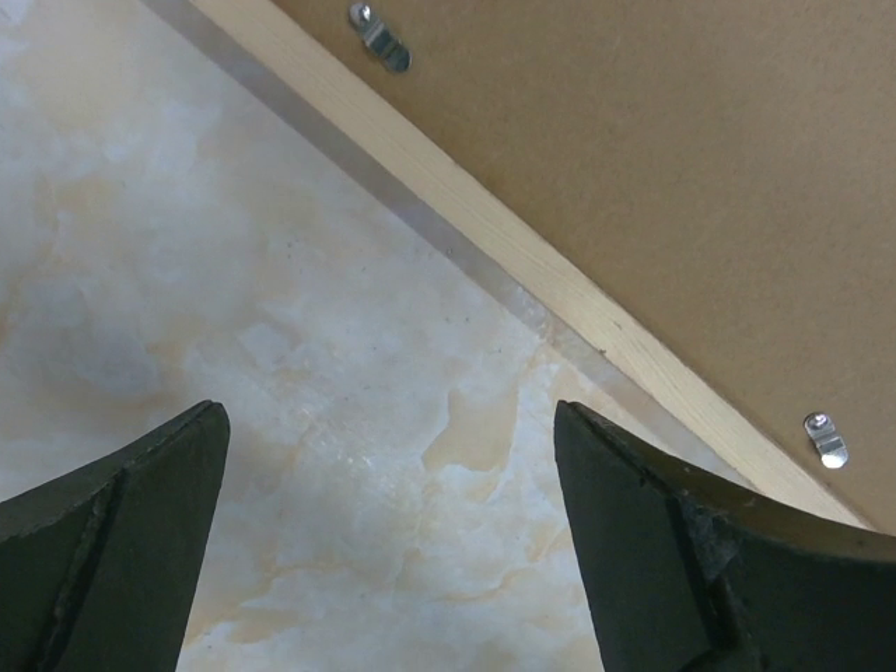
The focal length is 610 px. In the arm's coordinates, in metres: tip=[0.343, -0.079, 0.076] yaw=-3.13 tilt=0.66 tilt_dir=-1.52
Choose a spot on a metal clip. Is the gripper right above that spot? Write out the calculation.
Metal clip: at (818, 423)
Spot straight below the gripper: (395, 357)
Gap right in the image: about 0.152 m
Gap up in the image: about -0.024 m
Image right, in the arm's axes = (cos(yaw), sin(yaw)) = (cos(-3.13), sin(-3.13)) = (-1.000, -0.012)
Image up, in the arm's axes = (-sin(yaw), cos(yaw)) = (0.012, -1.000)
Move = gap right * image right + gap up * image up = 0.152 * (-1.000, -0.012) + (-0.024) * (0.012, -1.000) = (-0.152, 0.022) m
New position = tip + move = (0.343, -0.079) + (-0.152, 0.022) = (0.191, -0.057) m
Distance to move = sqrt((-0.152)^2 + 0.022^2) = 0.154 m
Lined up (within 0.02 m)? 0.154 >= 0.02, so no
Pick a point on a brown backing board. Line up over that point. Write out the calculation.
Brown backing board: at (723, 143)
Spot straight below the gripper: (395, 357)
Gap right in the image: about 0.105 m
Gap up in the image: about 0.071 m
Image right, in the arm's axes = (cos(yaw), sin(yaw)) = (cos(-3.13), sin(-3.13)) = (-1.000, -0.012)
Image up, in the arm's axes = (-sin(yaw), cos(yaw)) = (0.012, -1.000)
Move = gap right * image right + gap up * image up = 0.105 * (-1.000, -0.012) + 0.071 * (0.012, -1.000) = (-0.104, -0.072) m
New position = tip + move = (0.343, -0.079) + (-0.104, -0.072) = (0.239, -0.151) m
Distance to move = sqrt((-0.104)^2 + (-0.072)^2) = 0.126 m
Lined up already (within 0.02 m)? 0.126 >= 0.02, so no
